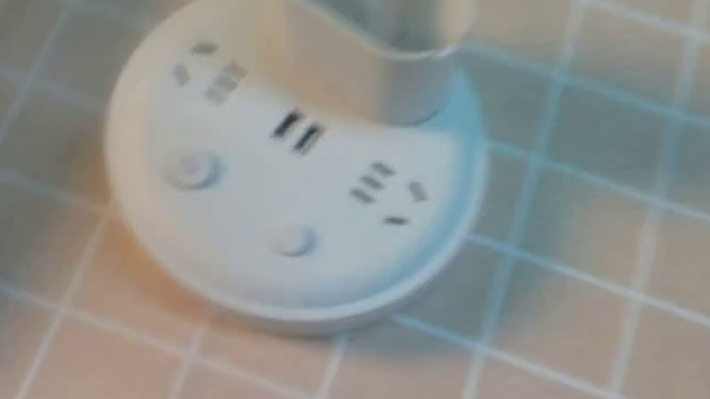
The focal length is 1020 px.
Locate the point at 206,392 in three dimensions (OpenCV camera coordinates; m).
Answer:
(-0.050, 0.065, 0.350)

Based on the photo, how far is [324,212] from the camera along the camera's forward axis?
34.1cm

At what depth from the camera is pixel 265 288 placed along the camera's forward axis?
33.3cm

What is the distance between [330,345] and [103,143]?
0.368 feet

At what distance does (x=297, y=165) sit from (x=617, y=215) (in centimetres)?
12.2

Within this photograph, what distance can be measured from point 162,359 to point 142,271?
0.106 ft

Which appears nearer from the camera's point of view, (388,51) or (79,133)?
(388,51)

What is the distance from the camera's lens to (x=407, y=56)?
0.30 metres

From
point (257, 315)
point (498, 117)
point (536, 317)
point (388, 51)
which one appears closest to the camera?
point (388, 51)

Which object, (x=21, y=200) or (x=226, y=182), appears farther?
(x=21, y=200)

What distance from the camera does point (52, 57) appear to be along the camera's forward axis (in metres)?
0.39

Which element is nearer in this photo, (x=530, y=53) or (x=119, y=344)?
(x=119, y=344)

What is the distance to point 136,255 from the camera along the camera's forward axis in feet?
1.20

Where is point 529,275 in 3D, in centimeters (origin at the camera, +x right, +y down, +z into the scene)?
(6.3, 2.8, 36.6)

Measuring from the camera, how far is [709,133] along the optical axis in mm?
388

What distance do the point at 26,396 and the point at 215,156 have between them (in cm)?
10.1

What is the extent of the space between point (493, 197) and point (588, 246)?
0.128 ft

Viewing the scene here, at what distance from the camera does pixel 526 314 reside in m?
0.36

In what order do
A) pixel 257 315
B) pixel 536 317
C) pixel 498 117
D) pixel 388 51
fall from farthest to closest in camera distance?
1. pixel 498 117
2. pixel 536 317
3. pixel 257 315
4. pixel 388 51

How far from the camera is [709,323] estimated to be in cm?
36.2

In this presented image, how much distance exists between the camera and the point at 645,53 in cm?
40.0

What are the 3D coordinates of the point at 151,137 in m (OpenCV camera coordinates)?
(-0.069, -0.021, 0.348)

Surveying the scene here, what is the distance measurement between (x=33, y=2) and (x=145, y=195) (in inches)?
4.24
